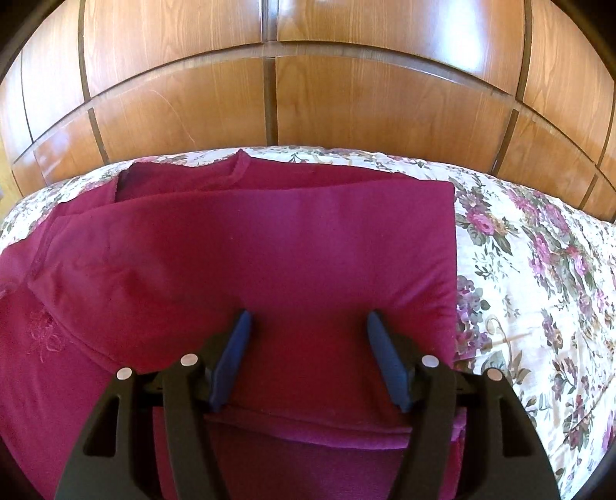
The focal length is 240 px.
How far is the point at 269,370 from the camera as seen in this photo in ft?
0.301

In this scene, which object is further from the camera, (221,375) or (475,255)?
(475,255)

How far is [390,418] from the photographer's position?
0.247 ft

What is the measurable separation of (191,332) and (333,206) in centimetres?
10.1

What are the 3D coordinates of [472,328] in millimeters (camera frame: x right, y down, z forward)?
(96, 40, 112)

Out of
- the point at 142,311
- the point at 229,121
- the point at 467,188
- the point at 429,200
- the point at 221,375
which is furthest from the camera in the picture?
the point at 229,121

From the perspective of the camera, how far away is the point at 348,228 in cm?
12.8

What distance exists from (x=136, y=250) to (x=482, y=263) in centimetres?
23.6

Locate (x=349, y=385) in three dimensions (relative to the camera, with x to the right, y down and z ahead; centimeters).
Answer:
(1.6, 5.1, 8.7)

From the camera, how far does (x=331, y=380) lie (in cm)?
8.9

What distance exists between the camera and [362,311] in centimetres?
10.9

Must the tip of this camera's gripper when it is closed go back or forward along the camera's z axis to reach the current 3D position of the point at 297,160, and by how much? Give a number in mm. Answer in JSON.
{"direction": "forward", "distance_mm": 95}

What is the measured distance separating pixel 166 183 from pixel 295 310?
179mm

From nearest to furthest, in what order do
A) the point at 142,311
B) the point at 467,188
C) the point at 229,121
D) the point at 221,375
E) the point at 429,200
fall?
the point at 221,375 < the point at 142,311 < the point at 429,200 < the point at 467,188 < the point at 229,121

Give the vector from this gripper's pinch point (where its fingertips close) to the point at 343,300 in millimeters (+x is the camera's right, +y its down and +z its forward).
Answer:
(15, -18, -18)

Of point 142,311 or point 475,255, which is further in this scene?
point 475,255

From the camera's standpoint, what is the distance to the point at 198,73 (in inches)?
9.40

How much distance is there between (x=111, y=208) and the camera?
0.443ft

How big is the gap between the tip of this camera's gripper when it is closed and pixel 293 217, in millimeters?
62

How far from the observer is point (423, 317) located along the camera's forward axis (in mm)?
105

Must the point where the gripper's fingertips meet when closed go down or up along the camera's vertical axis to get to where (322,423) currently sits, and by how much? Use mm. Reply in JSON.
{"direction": "down", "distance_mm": 26}

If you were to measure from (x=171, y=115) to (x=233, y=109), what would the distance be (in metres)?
0.114

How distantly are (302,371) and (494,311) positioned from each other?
4.97 inches

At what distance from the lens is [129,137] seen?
31.0 cm

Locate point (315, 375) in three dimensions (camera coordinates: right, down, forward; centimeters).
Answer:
(0.3, 4.7, 9.0)

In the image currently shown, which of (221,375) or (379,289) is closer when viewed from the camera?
(221,375)
